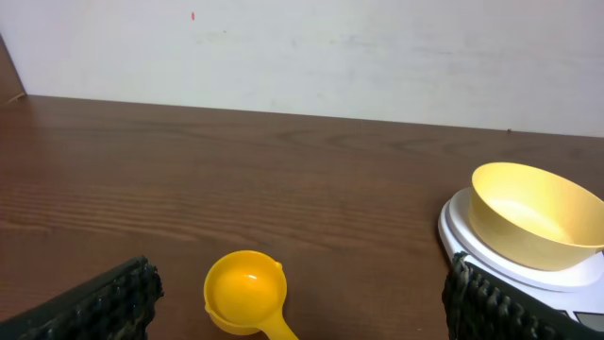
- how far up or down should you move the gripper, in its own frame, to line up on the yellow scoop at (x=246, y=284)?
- 5.3 inches down
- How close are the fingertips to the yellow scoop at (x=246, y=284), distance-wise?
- 7.4 inches
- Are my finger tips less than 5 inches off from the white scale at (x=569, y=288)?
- no
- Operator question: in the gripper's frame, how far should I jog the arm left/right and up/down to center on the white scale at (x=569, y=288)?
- 9.1 inches right; 5.4 inches down
